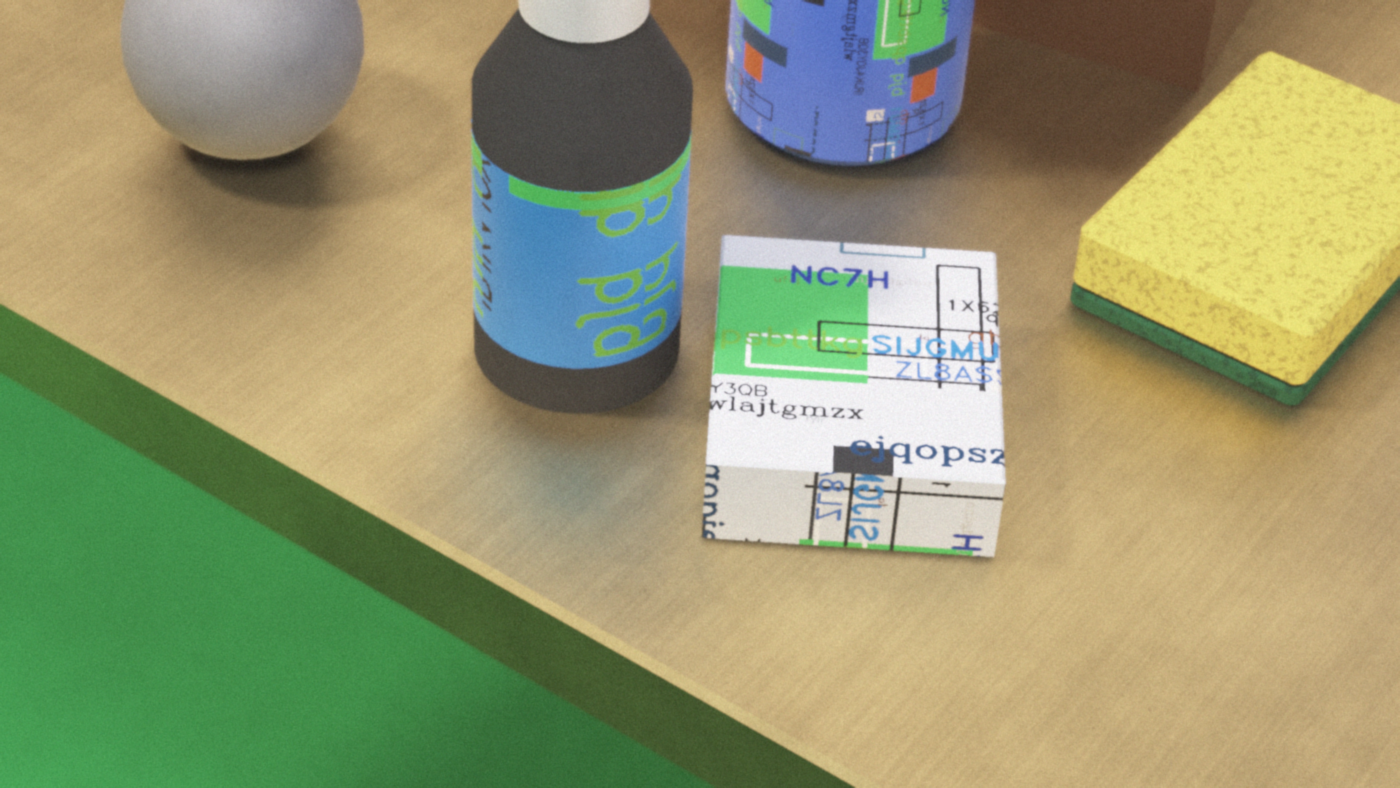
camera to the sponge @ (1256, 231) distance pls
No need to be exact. Around 74 cm
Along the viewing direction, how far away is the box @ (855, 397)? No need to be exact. Around 69 cm
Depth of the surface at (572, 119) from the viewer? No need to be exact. Around 66 cm
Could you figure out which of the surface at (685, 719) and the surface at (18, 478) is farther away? The surface at (18, 478)
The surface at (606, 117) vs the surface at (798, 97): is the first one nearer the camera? Yes
